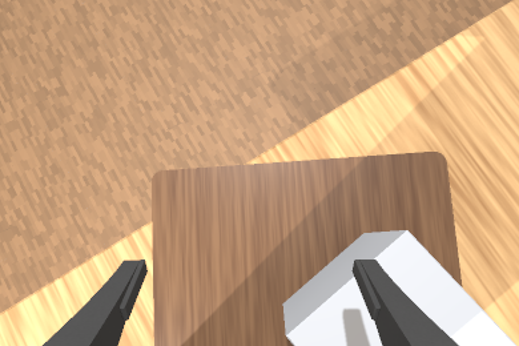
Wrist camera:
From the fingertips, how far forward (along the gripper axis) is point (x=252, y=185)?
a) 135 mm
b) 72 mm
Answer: a)
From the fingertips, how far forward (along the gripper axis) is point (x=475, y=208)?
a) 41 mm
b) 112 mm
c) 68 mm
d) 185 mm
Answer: b)
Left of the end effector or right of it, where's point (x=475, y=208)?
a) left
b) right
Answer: b)
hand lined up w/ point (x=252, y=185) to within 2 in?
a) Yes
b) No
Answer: a)
